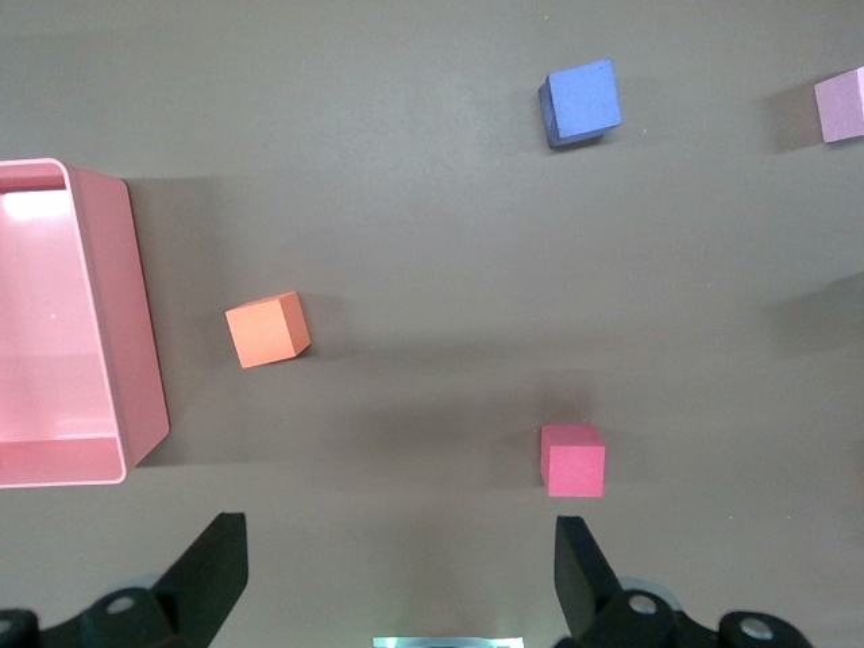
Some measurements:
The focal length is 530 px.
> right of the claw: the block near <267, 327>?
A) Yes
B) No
B) No
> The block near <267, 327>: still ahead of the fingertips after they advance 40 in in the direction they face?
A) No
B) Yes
A) No
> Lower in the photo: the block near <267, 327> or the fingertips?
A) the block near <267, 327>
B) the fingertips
B) the fingertips
